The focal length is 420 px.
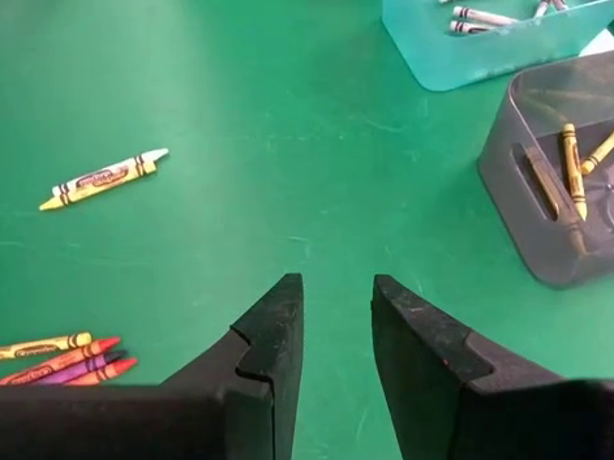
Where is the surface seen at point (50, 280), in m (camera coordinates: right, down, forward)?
(-0.185, 0.037, 0.303)

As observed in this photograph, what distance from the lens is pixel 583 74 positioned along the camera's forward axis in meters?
0.294

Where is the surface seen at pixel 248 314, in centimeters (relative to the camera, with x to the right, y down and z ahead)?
(-1.1, 1.6, 8.0)

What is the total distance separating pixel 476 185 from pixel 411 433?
28.7 centimetres

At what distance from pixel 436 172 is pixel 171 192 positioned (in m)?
0.210

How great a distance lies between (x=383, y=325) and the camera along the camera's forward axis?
0.306 ft

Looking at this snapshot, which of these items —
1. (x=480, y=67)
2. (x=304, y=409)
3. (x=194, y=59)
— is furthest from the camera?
(x=194, y=59)

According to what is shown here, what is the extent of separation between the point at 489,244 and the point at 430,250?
0.044m

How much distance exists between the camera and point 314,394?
271mm

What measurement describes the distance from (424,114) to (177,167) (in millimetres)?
212

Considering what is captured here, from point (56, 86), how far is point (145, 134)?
105mm

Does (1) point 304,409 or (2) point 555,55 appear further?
(2) point 555,55

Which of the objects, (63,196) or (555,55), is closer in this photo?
(63,196)

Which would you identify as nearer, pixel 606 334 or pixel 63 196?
pixel 606 334

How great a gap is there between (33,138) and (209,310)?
0.220 m

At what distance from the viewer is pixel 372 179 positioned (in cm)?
33.7

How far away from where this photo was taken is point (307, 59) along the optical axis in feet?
1.279

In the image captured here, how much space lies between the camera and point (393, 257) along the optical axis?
0.309m

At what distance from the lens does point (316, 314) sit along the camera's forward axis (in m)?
0.292

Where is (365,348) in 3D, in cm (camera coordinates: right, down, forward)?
(3.9, 7.9, 28.3)

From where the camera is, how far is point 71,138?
354 millimetres

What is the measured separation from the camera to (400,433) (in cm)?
8.6

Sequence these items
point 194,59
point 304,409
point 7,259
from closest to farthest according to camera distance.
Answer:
point 304,409 < point 7,259 < point 194,59
